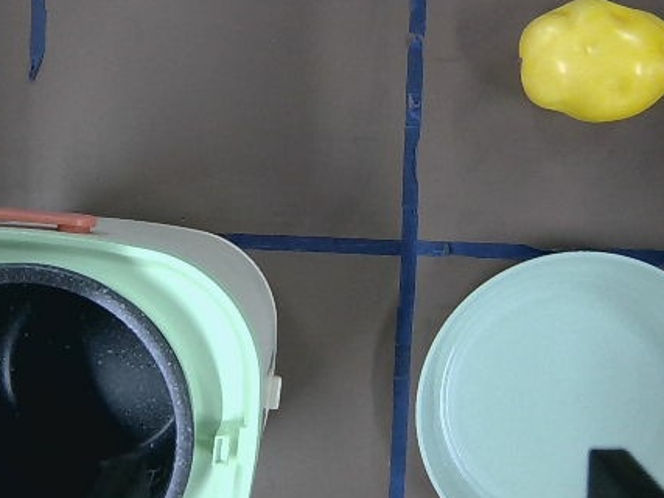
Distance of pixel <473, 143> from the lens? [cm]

45.6

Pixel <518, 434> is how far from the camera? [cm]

46.9

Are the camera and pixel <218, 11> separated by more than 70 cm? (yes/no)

No.

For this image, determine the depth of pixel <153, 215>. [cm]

46.8

